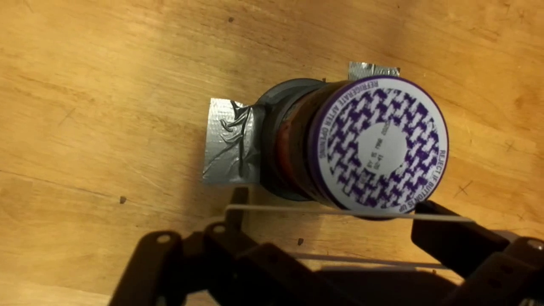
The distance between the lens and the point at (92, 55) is 9.3 inches.
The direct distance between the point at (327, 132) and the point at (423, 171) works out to 2.0 inches.
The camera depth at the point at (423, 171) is 5.7 inches.
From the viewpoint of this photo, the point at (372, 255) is 11.4 inches away.
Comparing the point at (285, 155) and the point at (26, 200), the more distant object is the point at (26, 200).
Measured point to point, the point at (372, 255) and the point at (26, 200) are 11.4 inches apart.
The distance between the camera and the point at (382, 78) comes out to 5.3 inches.
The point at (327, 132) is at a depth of 5.3 inches.
